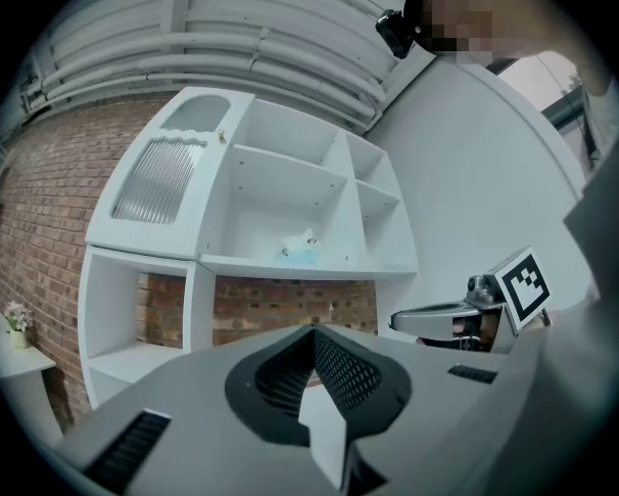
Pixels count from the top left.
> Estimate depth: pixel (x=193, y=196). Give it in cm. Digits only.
26.8
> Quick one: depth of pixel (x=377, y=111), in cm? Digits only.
92.9
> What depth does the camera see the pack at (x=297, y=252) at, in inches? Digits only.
15.0
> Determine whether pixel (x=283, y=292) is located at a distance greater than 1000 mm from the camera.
no
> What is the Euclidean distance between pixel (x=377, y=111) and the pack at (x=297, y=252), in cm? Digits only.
135.6
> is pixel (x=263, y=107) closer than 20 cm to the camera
no
